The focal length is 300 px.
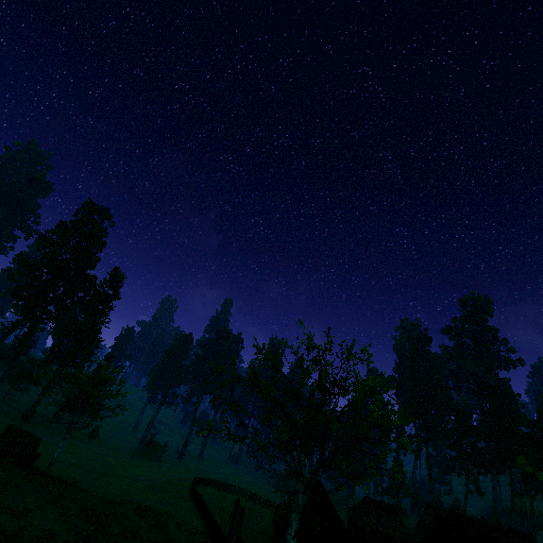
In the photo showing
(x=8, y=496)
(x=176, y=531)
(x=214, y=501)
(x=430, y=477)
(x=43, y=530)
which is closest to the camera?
(x=43, y=530)

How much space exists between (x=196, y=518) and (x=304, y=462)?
22.4m

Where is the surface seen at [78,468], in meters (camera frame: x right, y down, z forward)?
(-24.39, 25.08, 38.49)

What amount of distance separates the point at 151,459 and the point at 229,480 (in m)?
18.1

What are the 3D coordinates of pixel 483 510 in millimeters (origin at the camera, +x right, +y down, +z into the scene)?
(55548, 62331, 77239)

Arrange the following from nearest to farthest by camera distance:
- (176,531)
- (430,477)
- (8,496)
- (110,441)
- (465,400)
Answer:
(8,496) < (176,531) < (430,477) < (110,441) < (465,400)

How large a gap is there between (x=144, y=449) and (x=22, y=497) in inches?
1966

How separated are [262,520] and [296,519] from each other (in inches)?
1478

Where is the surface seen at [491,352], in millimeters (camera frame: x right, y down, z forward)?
(54967, 20261, 74223)

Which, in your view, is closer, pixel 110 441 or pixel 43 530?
pixel 43 530

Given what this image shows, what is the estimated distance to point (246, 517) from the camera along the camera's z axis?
4524cm

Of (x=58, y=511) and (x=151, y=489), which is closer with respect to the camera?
(x=58, y=511)

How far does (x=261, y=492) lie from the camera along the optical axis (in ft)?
213

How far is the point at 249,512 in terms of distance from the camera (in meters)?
46.6

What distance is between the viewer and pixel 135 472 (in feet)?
154

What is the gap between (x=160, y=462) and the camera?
6437 cm

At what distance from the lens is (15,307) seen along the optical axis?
5283 centimetres

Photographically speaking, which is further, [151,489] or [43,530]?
[151,489]

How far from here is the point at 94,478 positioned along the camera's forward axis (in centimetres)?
3728

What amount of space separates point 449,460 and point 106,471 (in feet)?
209

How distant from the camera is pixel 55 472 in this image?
30.6 metres

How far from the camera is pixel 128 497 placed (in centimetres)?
3226

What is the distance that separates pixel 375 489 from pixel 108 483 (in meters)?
70.6
